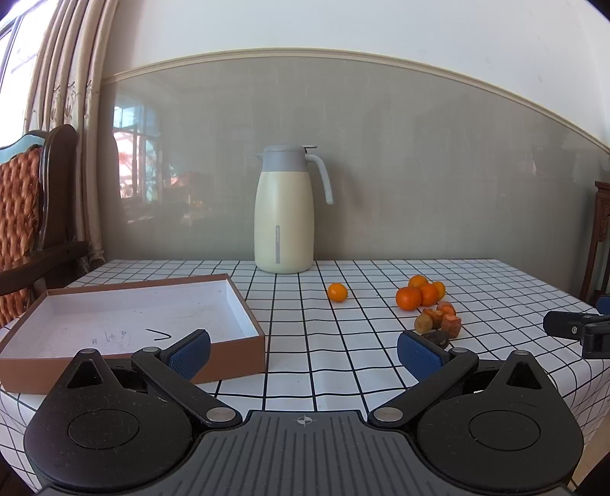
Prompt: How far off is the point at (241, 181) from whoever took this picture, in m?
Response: 0.693 metres.

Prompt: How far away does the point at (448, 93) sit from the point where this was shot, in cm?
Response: 65.0 centimetres.

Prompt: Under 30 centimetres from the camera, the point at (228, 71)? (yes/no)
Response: No.

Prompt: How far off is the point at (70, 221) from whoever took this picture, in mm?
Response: 602 millimetres.

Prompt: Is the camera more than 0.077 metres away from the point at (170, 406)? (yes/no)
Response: No.

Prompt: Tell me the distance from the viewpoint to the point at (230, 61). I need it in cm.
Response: 60.4 centimetres.

